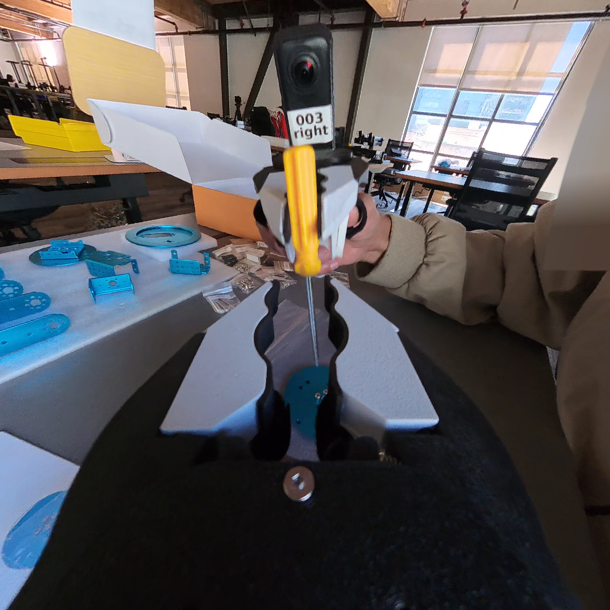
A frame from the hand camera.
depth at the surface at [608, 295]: 25 centimetres
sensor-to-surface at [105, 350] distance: 26 centimetres
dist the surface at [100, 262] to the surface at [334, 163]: 33 centimetres
